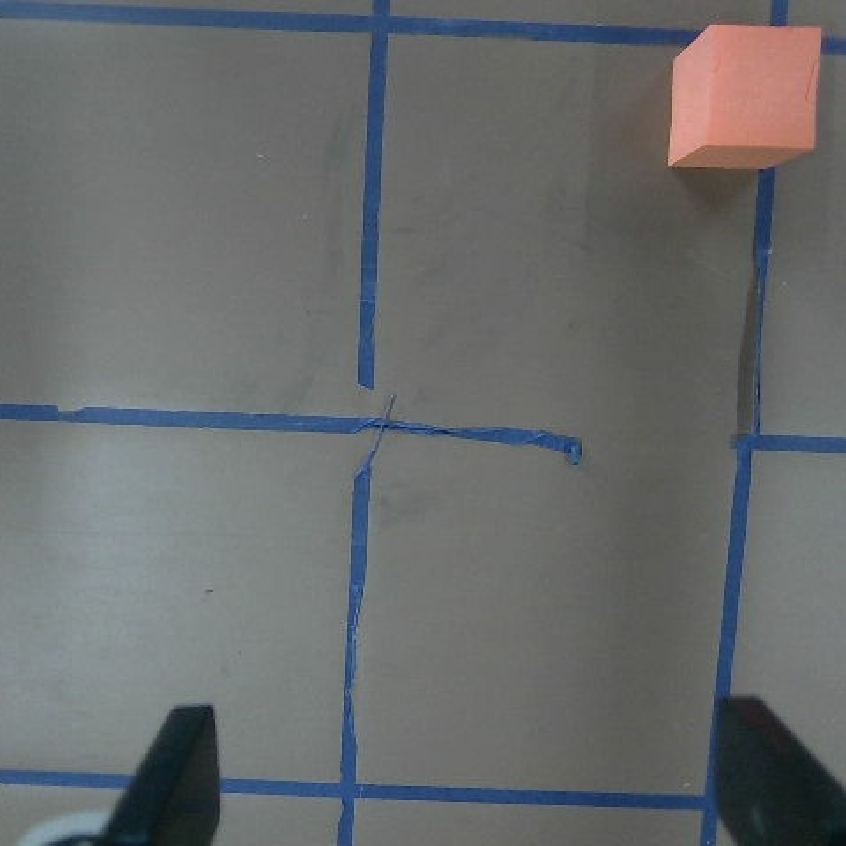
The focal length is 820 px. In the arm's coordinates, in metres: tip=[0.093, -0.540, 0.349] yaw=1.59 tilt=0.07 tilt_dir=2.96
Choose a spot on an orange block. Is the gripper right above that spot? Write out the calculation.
Orange block: pixel (742, 87)
Going straight down, the gripper lands at: (417, 496)
Offset right in the image ~ 0.174 m
Offset up in the image ~ 0.222 m
Image right, in the arm's axes = (cos(yaw), sin(yaw)) = (cos(1.59), sin(1.59)) = (-0.019, 1.000)
Image up, in the arm's axes = (-sin(yaw), cos(yaw)) = (-1.000, -0.019)
Move = offset right * image right + offset up * image up = 0.174 * (-0.019, 1.000) + 0.222 * (-1.000, -0.019) = (-0.225, 0.170) m
Goal = tip + move = (0.093, -0.540) + (-0.225, 0.170) = (-0.132, -0.370) m
Length of the move = sqrt((-0.225)**2 + 0.170**2) = 0.282 m
Lined up (within 0.02 m)? 0.282 >= 0.02, so no
